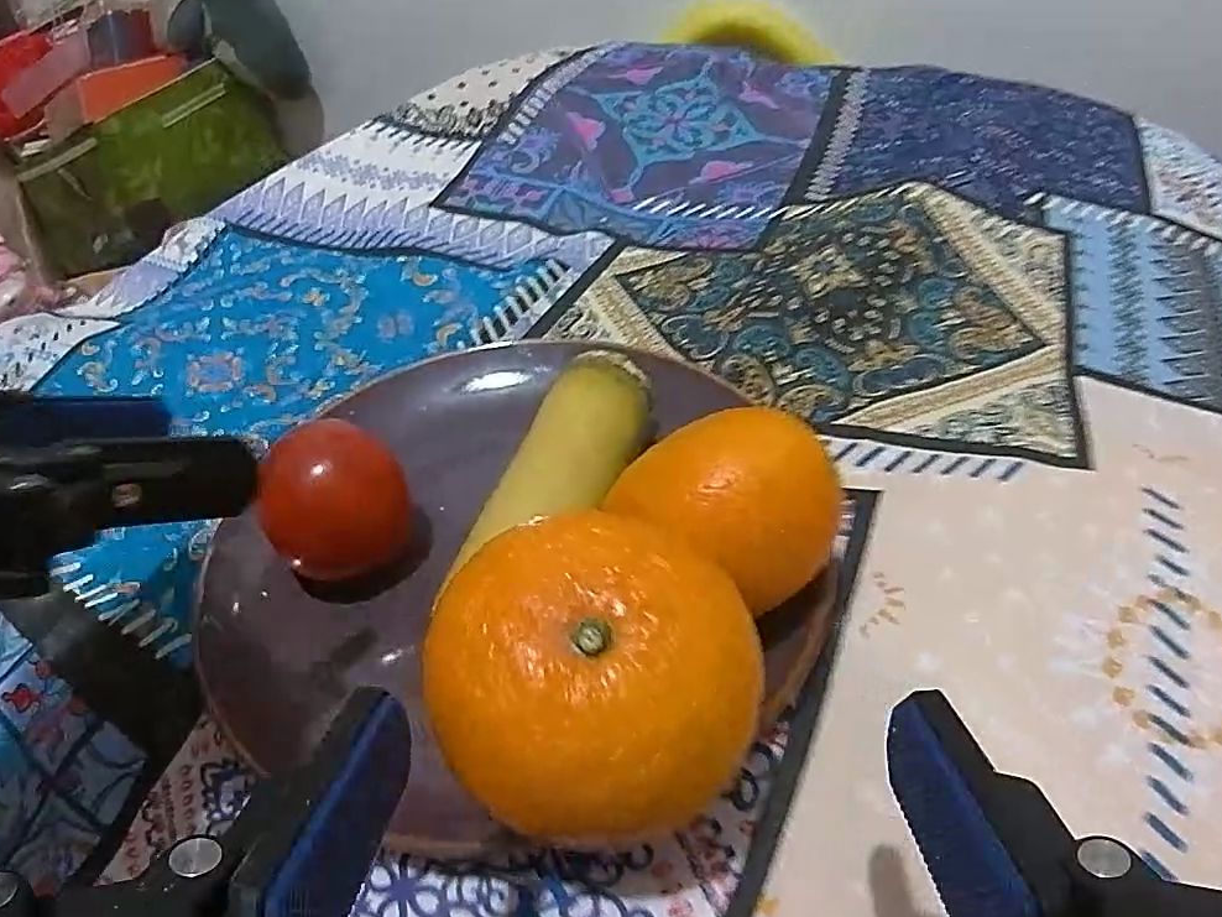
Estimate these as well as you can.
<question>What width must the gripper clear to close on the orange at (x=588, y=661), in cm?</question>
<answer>6.4 cm</answer>
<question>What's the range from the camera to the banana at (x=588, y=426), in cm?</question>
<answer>22.7 cm</answer>
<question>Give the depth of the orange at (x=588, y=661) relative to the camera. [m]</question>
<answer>0.127 m</answer>
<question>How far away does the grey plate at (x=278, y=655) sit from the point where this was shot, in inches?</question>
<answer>8.2 in</answer>
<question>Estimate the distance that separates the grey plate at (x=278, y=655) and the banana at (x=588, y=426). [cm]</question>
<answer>11.6 cm</answer>
